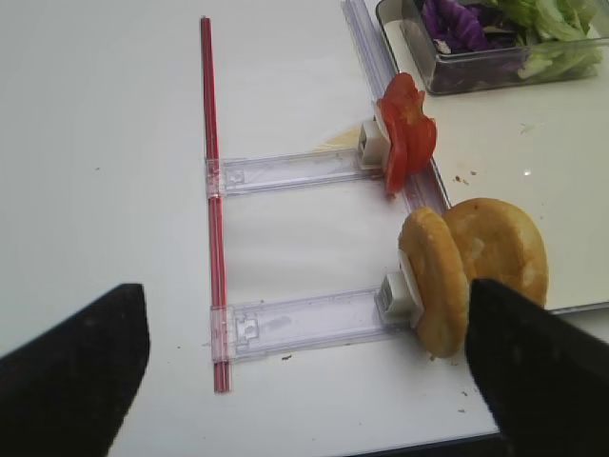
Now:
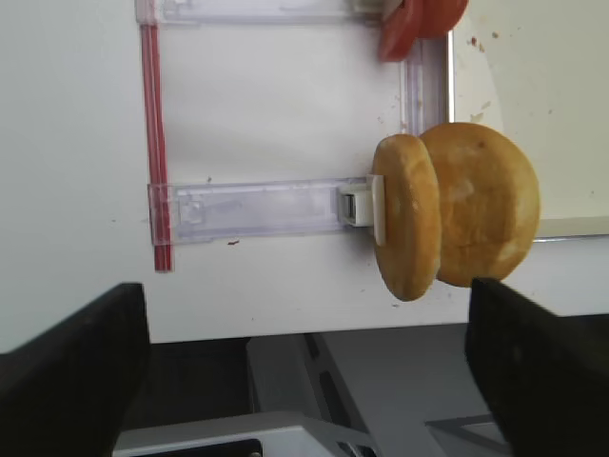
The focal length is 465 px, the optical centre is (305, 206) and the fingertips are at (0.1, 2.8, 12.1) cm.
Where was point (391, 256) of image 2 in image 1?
[430, 315]
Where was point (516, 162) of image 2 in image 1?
[505, 206]
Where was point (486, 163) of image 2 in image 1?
[484, 216]
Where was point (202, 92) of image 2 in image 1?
[254, 237]
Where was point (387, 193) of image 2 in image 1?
[414, 265]
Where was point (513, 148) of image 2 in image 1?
[500, 201]
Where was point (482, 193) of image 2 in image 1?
[491, 241]
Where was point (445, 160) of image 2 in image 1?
[456, 233]
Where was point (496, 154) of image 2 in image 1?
[488, 207]
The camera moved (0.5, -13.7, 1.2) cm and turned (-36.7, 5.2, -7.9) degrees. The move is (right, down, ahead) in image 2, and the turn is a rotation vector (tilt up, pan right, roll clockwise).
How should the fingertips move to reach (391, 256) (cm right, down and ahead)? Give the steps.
In image 1: (430, 315)
Lens distortion: small
Corrected for the turn = (430, 315) rotated by (36.7, -5.2, 7.9) degrees = (395, 20)
Shift in y = 20 - 256 = -236 px
Pixels from centre = 20 - 206 = -186 px
Depth = (focal length * move down - pixels from centre * move ahead) / shift = (465 * (-13.7) - (-186) * 1.2) / (-236) = (-6370.5 - (-223.2)) / (-236) = -6147.3 / (-236) = 26.0 cm
Right of the camera = (x - centre x) * depth / focal length = (391 - 305) * 26.0 / 465 = 4.8 cm
Down from the camera = (y - centre y) * depth / focal length = (256 - 206) * 26.0 / 465 = 2.8 cm
Offset = (right, down, depth) - fingertips = (4.8, 2.8, 26.0) - (0.1, 2.8, 12.1) = (4.7, 0.0, 13.9) cm
Is that point where the fingertips would close? no
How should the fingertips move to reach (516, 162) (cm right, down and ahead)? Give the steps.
In image 1: (505, 206)
Lens distortion: small
Corrected for the turn = (505, 206) rotated by (36.7, -5.2, 7.9) degrees = (514, -98)
Shift in y = -98 - 162 = -260 px
Pixels from centre = -98 - 206 = -304 px
Depth = (focal length * move down - pixels from centre * move ahead) / shift = (465 * (-13.7) - (-304) * 1.2) / (-260) = (-6370.5 - (-364.8)) / (-260) = -6005.7 / (-260) = 23.1 cm
Right of the camera = (x - centre x) * depth / focal length = (516 - 305) * 23.1 / 465 = 10.5 cm
Down from the camera = (y - centre y) * depth / focal length = (162 - 206) * 23.1 / 465 = -2.2 cm
Offset = (right, down, depth) - fingertips = (10.5, -2.2, 23.1) - (0.1, 2.8, 12.1) = (10.4, -5.0, 11.0) cm
Is that point where the fingertips would close? no
